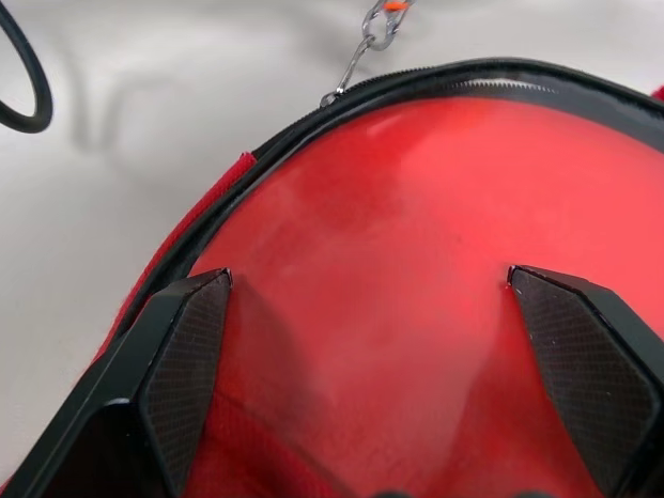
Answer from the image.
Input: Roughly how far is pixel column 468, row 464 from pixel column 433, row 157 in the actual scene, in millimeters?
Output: 83 mm
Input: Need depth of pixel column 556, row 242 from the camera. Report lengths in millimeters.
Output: 116 mm
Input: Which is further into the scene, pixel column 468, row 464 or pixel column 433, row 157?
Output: pixel column 433, row 157
